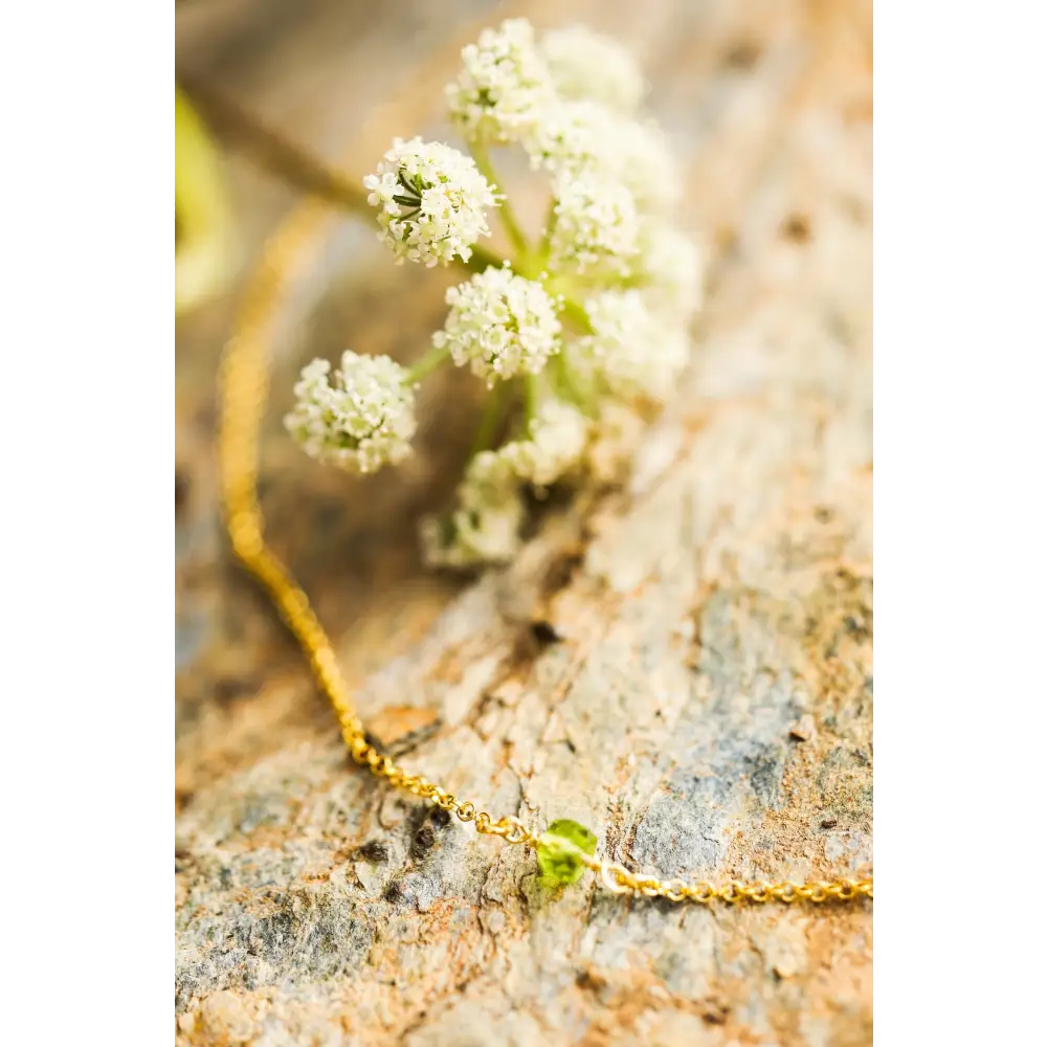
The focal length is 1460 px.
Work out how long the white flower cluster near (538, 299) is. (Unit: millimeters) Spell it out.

Forty millimetres

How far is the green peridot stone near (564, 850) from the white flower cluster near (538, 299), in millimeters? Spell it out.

Thirty-seven millimetres

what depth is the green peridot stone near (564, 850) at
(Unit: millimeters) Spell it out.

Ninety-three millimetres

